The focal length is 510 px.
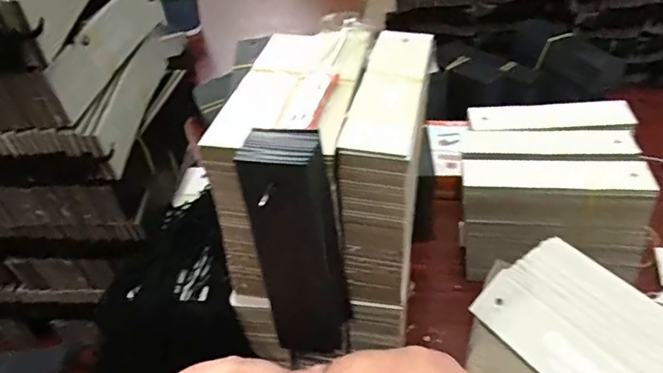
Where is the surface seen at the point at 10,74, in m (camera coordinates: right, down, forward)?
(-0.155, -0.054, 0.244)

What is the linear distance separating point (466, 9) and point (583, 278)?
399 mm

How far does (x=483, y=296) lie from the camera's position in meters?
0.323

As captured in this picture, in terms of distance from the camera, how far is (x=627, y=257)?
38.4 cm

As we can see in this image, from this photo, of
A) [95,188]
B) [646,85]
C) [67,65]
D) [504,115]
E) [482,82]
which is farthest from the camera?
[646,85]

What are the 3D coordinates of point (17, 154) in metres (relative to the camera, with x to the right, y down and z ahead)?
(-0.171, -0.017, 0.274)

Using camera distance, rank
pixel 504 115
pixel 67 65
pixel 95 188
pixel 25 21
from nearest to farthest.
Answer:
1. pixel 25 21
2. pixel 67 65
3. pixel 95 188
4. pixel 504 115

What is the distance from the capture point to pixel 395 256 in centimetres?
26.6

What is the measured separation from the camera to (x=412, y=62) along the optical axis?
29.0cm

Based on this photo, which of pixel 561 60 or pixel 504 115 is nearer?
pixel 504 115

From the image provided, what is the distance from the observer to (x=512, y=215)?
37.3cm

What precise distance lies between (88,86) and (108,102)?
14 mm

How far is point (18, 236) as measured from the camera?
0.330 metres

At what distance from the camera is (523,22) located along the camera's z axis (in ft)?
1.951

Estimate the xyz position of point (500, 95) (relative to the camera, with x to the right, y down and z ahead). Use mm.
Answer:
(176, -95, 524)

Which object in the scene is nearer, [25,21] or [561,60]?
[25,21]

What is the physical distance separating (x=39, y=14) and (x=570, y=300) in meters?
0.319

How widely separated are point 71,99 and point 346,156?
0.487 feet

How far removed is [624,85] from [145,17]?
0.580 m

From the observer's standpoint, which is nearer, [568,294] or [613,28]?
[568,294]

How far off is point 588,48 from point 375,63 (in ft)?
1.139

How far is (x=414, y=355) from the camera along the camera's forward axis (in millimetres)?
221

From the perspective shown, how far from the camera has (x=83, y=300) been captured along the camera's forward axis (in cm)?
37.2
